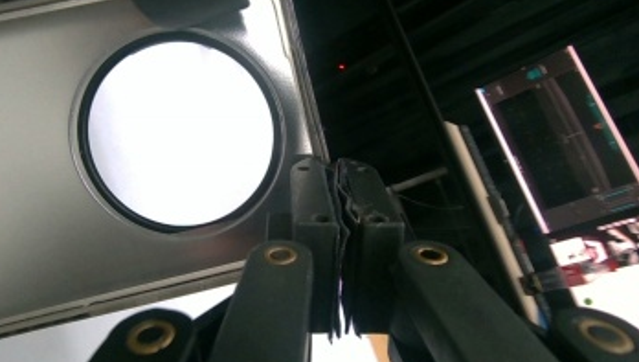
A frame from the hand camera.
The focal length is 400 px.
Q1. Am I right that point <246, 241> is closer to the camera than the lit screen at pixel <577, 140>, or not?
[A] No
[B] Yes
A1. [B] Yes

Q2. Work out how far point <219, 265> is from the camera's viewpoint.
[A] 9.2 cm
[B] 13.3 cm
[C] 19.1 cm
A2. [B] 13.3 cm

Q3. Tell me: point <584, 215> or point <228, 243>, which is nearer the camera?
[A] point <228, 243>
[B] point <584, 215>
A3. [A] point <228, 243>

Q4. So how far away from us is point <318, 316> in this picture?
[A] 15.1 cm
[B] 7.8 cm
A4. [B] 7.8 cm

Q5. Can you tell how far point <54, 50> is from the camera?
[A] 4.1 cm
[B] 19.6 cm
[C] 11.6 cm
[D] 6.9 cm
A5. [C] 11.6 cm

